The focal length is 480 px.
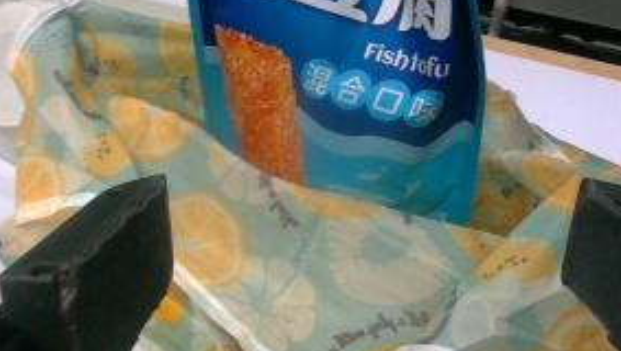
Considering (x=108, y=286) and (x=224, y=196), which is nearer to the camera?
(x=108, y=286)

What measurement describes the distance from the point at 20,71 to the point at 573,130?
0.35m

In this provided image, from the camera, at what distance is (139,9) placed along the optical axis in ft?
1.50

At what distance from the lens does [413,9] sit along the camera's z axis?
171 mm

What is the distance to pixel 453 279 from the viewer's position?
0.564 feet

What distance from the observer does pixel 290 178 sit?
22.4cm

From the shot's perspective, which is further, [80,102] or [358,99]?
[80,102]

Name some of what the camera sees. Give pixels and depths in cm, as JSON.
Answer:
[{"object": "packet", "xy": [339, 49], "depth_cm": 18.7}]

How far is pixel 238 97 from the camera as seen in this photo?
23.0 centimetres

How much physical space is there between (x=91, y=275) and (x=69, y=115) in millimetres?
153

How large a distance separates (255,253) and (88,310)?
0.419 feet

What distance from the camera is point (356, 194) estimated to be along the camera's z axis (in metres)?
0.21

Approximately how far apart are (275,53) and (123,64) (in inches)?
3.93

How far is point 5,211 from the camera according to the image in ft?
0.91

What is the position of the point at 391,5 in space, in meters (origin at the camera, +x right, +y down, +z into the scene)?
(0.031, -0.064, 0.179)

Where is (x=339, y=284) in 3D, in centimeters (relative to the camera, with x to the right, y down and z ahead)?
(1.1, 4.1, 18.2)

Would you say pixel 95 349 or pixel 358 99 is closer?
pixel 95 349

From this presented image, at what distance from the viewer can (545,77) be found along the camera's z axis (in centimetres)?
41.2
